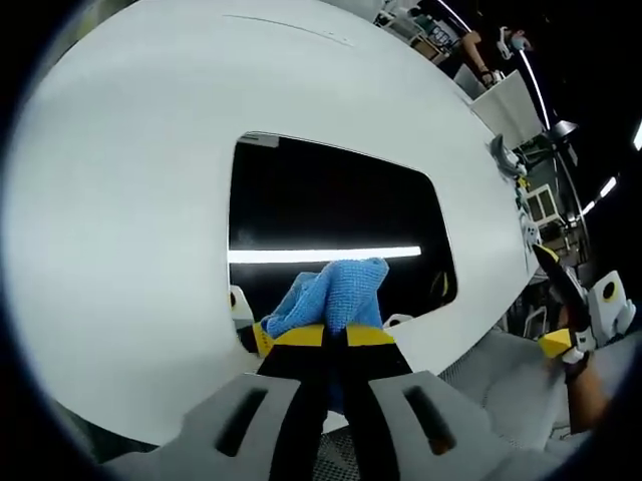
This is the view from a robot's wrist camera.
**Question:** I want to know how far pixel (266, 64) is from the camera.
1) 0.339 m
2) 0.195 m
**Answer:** 2) 0.195 m

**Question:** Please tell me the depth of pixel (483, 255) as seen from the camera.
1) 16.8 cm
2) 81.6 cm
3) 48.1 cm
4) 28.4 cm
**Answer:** 4) 28.4 cm

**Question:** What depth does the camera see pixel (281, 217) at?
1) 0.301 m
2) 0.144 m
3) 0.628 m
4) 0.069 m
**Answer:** 2) 0.144 m

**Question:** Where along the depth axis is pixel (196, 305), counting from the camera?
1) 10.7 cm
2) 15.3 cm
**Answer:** 1) 10.7 cm

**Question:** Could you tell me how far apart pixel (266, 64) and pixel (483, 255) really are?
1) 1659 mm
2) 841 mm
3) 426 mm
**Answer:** 3) 426 mm

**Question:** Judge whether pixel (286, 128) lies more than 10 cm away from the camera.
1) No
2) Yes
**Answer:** 2) Yes

